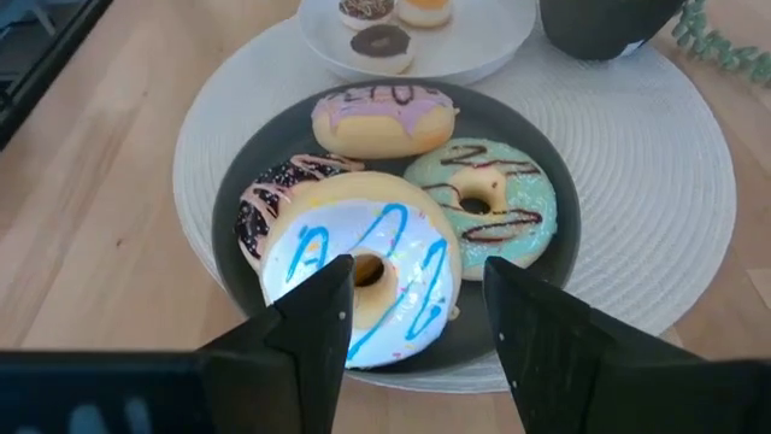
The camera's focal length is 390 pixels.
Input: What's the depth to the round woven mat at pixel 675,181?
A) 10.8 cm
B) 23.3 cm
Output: B) 23.3 cm
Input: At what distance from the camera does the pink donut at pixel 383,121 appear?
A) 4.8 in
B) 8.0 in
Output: B) 8.0 in
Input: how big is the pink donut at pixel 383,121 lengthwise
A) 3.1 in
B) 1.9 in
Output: A) 3.1 in
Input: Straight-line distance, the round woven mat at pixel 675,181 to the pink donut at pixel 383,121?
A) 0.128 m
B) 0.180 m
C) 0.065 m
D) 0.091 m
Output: B) 0.180 m
